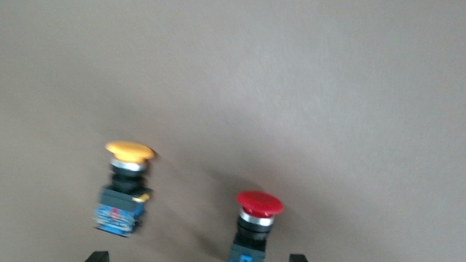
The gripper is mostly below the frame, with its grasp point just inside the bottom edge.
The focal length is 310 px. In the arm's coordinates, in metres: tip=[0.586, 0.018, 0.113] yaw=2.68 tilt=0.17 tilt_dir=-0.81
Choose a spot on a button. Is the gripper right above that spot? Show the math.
Button: at (252, 236)
Going straight down, the gripper lands at: (230, 207)
Offset right in the image ≈ 0.021 m
Offset up in the image ≈ -0.016 m
Image right, in the arm's axes = (cos(yaw), sin(yaw)) = (cos(2.68), sin(2.68)) = (-0.895, 0.445)
Image up, in the arm's axes = (-sin(yaw), cos(yaw)) = (-0.445, -0.895)
Move = offset right * image right + offset up * image up = 0.021 * (-0.895, 0.445) + (-0.016) * (-0.445, -0.895) = (-0.012, 0.024) m
New position = tip + move = (0.586, 0.018) + (-0.012, 0.024) = (0.574, 0.042) m
Length of the move = sqrt((-0.012)^2 + 0.024^2) = 0.027 m
Lined up (within 0.02 m)? 0.027 >= 0.02, so no
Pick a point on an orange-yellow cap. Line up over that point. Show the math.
Orange-yellow cap: at (129, 151)
Going straight down, the gripper lands at: (230, 207)
Offset right in the image ≈ -0.084 m
Offset up in the image ≈ 0.053 m
Image right, in the arm's axes = (cos(yaw), sin(yaw)) = (cos(2.68), sin(2.68)) = (-0.895, 0.445)
Image up, in the arm's axes = (-sin(yaw), cos(yaw)) = (-0.445, -0.895)
Move = offset right * image right + offset up * image up = -0.084 * (-0.895, 0.445) + 0.053 * (-0.445, -0.895) = (0.052, -0.085) m
New position = tip + move = (0.586, 0.018) + (0.052, -0.085) = (0.638, -0.067) m
Length of the move = sqrt(0.052^2 + (-0.085)^2) = 0.100 m
Lined up already (within 0.02 m)? 0.100 >= 0.02, so no
